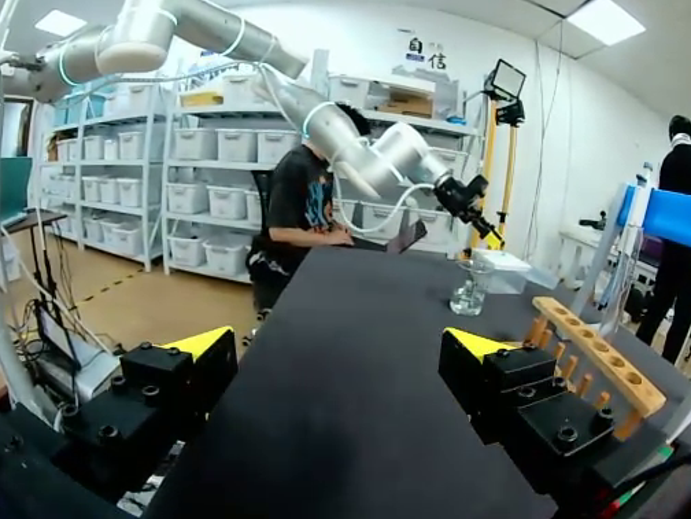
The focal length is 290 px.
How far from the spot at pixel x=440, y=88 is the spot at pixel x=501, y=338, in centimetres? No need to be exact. roughly 236 cm
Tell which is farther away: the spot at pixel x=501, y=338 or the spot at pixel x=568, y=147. I'd go with the spot at pixel x=568, y=147.
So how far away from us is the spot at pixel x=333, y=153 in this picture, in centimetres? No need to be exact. 59 cm or so.
